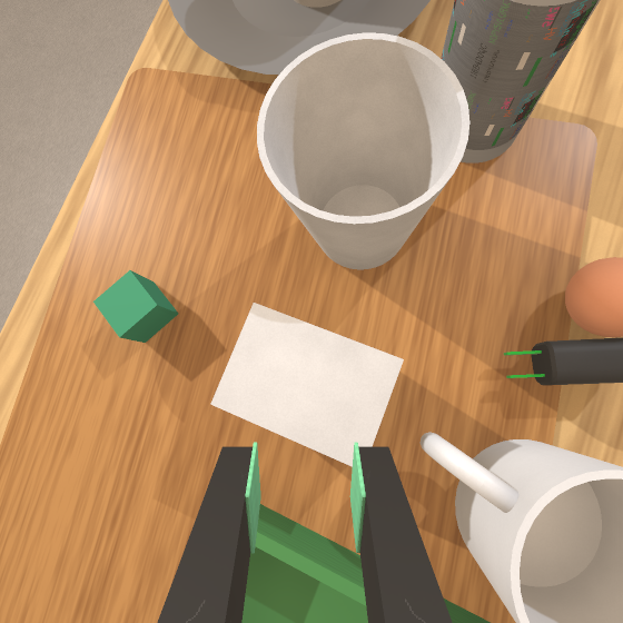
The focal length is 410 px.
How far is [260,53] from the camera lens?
285 mm

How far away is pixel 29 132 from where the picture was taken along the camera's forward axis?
144.9 cm

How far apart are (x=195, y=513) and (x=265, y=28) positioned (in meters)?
0.336

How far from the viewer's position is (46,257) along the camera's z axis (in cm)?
29.5

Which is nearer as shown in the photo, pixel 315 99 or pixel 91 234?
pixel 315 99

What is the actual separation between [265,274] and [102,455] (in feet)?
0.509

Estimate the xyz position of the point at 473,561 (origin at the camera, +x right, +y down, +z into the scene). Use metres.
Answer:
(0.089, 0.137, 0.224)

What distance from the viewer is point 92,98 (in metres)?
1.442

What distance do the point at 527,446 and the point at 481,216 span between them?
0.138 meters

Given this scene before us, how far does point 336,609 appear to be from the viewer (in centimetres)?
22.5

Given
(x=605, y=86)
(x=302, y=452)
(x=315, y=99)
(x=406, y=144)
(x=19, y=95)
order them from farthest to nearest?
(x=19, y=95) → (x=605, y=86) → (x=302, y=452) → (x=406, y=144) → (x=315, y=99)

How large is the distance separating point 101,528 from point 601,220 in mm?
361

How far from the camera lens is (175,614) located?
6.0cm

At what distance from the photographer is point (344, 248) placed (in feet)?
0.669

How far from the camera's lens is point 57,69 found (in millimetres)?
1485

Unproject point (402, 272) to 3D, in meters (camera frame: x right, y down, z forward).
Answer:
(0.057, -0.025, 0.258)

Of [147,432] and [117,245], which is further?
[117,245]
